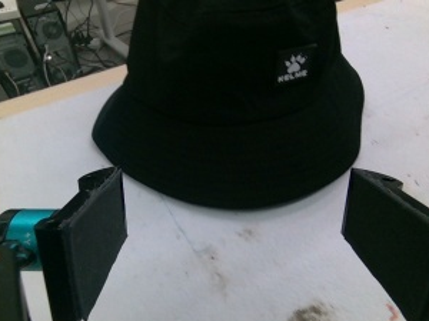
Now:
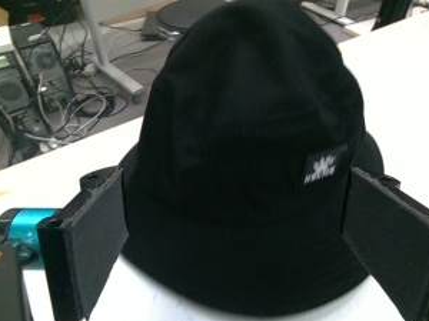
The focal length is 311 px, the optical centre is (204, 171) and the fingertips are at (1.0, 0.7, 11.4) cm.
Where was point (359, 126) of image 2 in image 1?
[330, 31]
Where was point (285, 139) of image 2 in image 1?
[257, 31]
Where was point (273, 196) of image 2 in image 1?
[249, 94]
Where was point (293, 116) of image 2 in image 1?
[265, 9]
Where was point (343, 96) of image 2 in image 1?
[316, 1]
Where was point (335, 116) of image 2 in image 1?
[307, 18]
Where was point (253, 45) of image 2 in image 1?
out of view
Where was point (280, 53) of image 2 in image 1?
out of view
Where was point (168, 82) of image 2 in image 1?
out of view
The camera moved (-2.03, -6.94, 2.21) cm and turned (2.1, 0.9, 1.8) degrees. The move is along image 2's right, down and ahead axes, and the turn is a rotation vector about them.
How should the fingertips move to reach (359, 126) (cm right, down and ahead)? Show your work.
Same point in image 1: (330, 31)
Lens distortion: small
Without the rotation = (330, 31) rotated by (-2.1, -0.9, -1.8) degrees = (318, 42)
Disparity in y = 42 - 126 = -84 px
Pixels from centre = 42 - 171 = -129 px
Depth = (focal length * move down - pixels from centre * move ahead) / disparity = (311 * (-6.94) - (-129) * 2.21) / (-84) = (-2158.34 - (-285.09)) / (-84) = -1873.25 / (-84) = 22.3 cm
Right of the camera = (x - centre x) * depth / focal length = (359 - 204) * 22.3 / 311 = 11.1 cm
Down from the camera = (y - centre y) * depth / focal length = (126 - 171) * 22.3 / 311 = -3.2 cm
Offset = (right, down, depth) - fingertips = (11.1, -3.2, 22.3) - (1.0, 0.7, 11.4) = (10.1, -3.9, 10.9) cm
Between the fingers? no
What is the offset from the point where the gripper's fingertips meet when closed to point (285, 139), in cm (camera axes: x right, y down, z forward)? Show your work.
Same point in image 1: (257, 31)
Lens distortion: small
Without the rotation = (257, 31) rotated by (-2.1, -0.9, -1.8) degrees = (247, 43)
Disparity in y = 43 - 139 = -96 px
Pixels from centre = 43 - 171 = -128 px
Depth = (focal length * move down - pixels from centre * move ahead) / disparity = (311 * (-6.94) - (-128) * 2.21) / (-96) = (-2158.34 - (-282.88)) / (-96) = -1875.46 / (-96) = 19.5 cm
Right of the camera = (x - centre x) * depth / focal length = (285 - 204) * 19.5 / 311 = 5.1 cm
Down from the camera = (y - centre y) * depth / focal length = (139 - 171) * 19.5 / 311 = -2.0 cm
Offset = (right, down, depth) - fingertips = (5.1, -2.0, 19.5) - (1.0, 0.7, 11.4) = (4.1, -2.7, 8.1) cm
Between the fingers? no
